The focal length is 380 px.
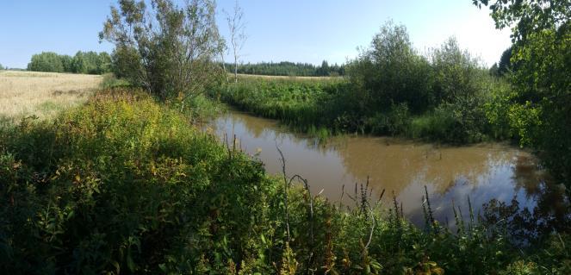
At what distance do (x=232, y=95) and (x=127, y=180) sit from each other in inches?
950

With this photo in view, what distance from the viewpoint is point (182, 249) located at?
3090 mm

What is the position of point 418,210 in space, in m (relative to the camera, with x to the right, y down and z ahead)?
(2.73, 1.50, 7.82)

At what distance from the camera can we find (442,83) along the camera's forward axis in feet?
60.6

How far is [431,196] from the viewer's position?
8805 mm

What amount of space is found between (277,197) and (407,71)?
17085 mm

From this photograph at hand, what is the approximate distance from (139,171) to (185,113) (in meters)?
11.0

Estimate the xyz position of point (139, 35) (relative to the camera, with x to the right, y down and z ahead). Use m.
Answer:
(-6.96, -4.83, 18.08)

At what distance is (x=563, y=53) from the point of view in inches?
263

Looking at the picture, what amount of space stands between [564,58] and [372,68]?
1415 cm

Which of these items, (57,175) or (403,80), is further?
(403,80)

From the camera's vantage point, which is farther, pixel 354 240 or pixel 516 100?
pixel 516 100

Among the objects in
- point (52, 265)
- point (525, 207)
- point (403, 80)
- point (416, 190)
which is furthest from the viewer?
point (403, 80)

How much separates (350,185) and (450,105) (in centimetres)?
873

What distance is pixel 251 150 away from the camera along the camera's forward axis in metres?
13.4

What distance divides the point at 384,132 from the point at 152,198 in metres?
14.0

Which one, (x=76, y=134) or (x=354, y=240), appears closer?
(x=354, y=240)

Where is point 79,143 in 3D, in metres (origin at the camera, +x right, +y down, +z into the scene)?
(-3.02, 0.09, 5.57)

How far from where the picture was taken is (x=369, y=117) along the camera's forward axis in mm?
17750

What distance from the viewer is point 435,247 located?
149 inches

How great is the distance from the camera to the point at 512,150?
13070 millimetres

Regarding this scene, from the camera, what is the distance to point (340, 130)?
17.2 meters

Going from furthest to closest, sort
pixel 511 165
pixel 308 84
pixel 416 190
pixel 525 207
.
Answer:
pixel 308 84 → pixel 511 165 → pixel 416 190 → pixel 525 207
